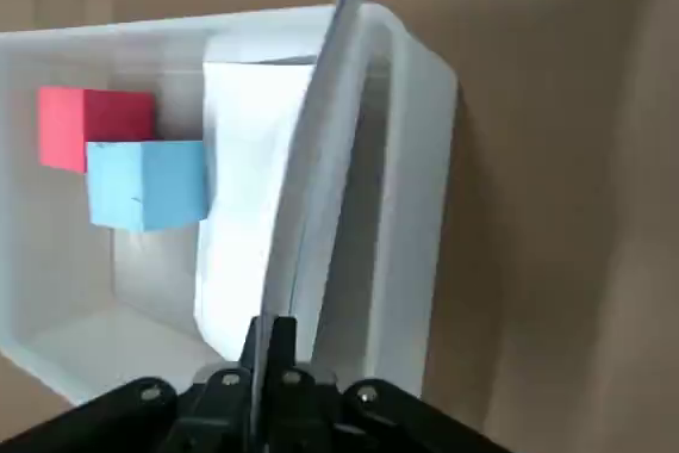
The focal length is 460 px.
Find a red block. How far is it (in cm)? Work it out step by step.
Location: (92, 125)
Endpoints: (41, 129), (155, 129)
Size in the image = 155 - 41 = 114 px
Actual size ≈ 8.5 cm
Distance from the camera = focal length * actual size / size in the image = 460 * 8.5 / 114 = 34.3 cm
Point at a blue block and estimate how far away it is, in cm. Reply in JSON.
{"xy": [149, 185], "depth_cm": 30.2}
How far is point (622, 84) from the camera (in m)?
0.20
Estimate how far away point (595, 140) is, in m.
0.21
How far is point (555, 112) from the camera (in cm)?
21.8
